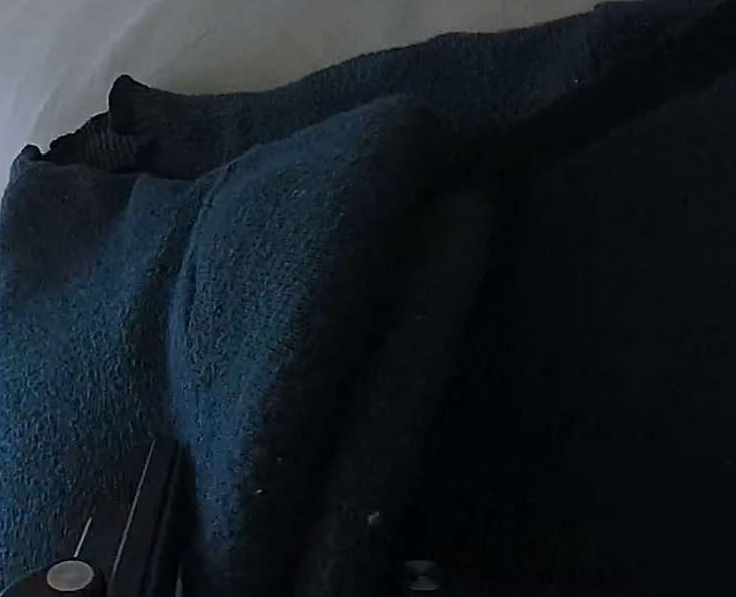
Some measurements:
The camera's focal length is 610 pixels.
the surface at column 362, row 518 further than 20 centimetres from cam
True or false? false
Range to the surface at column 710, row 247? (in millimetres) 104 millimetres
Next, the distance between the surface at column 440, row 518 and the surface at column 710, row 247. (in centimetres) 7 centimetres
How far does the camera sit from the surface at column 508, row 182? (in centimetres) 13 centimetres
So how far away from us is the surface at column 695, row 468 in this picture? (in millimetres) 96 millimetres
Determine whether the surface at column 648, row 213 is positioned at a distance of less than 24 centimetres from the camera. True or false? true
